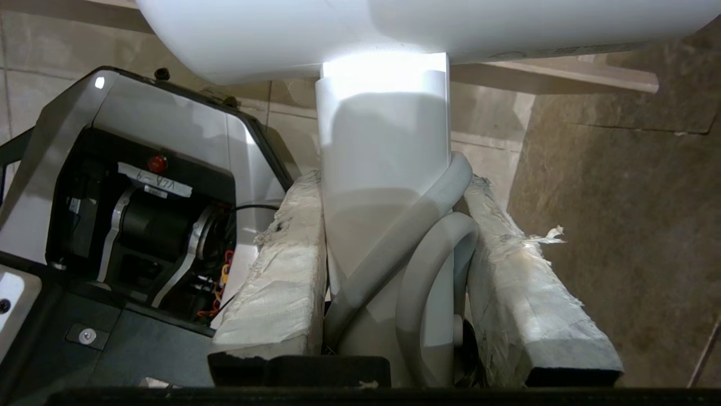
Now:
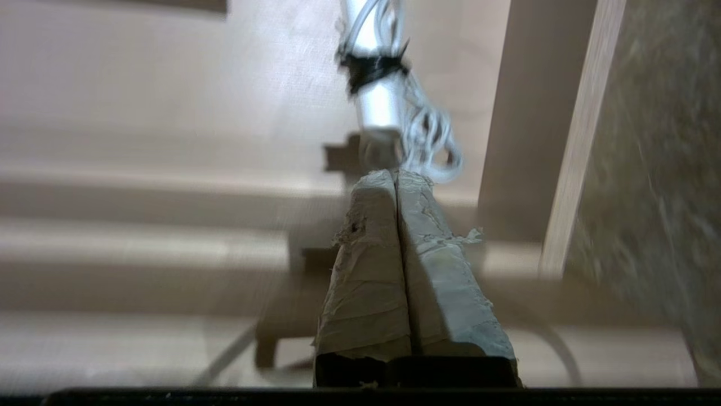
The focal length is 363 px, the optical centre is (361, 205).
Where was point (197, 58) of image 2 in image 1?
out of view
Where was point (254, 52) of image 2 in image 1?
out of view
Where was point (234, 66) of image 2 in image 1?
out of view
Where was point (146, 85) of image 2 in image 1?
out of view
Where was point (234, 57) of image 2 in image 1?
out of view
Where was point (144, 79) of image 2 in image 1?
out of view
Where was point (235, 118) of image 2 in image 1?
out of view
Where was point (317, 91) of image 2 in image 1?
out of view
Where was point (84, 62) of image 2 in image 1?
out of view
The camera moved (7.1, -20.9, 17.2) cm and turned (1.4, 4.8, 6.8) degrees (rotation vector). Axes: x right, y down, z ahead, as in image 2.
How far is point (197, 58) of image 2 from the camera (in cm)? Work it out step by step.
Match in image 1: out of view, so can't triangulate
Depth by eye ≈ 29.3 cm
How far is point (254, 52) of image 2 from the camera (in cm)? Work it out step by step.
Match in image 1: out of view, so can't triangulate
Depth by eye ≈ 29.6 cm
